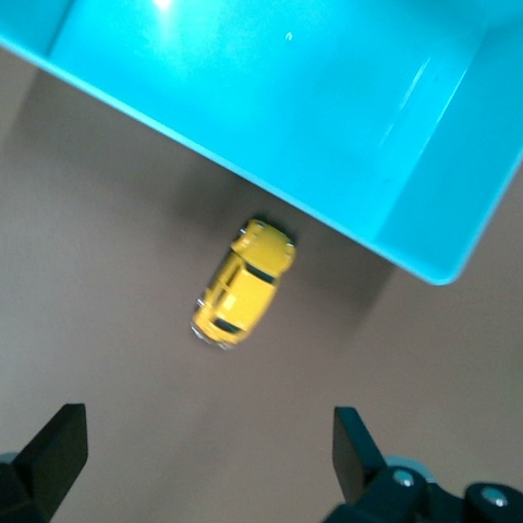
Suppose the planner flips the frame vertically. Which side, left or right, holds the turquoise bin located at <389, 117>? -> Right
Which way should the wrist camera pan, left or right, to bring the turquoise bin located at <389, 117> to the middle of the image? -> Right
